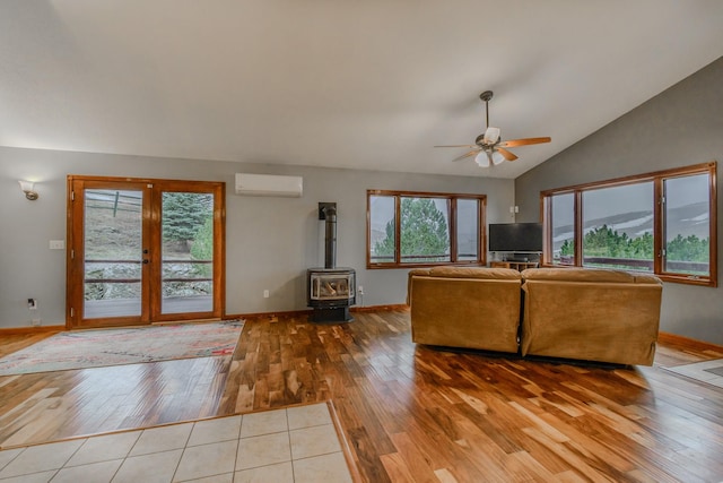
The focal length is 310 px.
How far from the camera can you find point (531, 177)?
584 cm

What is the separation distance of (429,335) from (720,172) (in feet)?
12.4

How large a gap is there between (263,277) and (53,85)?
10.4ft

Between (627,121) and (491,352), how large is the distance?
388 cm

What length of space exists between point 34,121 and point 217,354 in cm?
348

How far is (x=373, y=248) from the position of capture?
5414mm

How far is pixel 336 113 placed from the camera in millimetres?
3848

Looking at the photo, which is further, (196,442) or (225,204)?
(225,204)

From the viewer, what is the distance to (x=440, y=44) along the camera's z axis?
294 cm

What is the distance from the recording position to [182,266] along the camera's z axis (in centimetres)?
452

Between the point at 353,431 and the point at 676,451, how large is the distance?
1.86 m

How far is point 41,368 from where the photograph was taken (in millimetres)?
2896

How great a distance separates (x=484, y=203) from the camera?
237 inches

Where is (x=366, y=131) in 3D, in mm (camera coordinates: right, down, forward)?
(71, -1526, 4270)

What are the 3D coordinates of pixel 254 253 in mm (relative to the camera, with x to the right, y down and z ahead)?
(-1663, 194, 4777)

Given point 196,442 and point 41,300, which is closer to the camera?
point 196,442

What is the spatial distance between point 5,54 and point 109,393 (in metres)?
3.14

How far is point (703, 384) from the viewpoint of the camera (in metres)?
2.58

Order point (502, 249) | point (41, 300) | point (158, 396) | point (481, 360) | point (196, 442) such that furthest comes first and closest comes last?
point (502, 249)
point (41, 300)
point (481, 360)
point (158, 396)
point (196, 442)

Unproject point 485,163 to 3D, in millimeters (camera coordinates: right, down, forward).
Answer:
(1507, -949, 3734)

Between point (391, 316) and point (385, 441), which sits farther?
point (391, 316)

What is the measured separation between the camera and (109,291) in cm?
428

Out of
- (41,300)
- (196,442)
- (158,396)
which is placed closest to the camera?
(196,442)
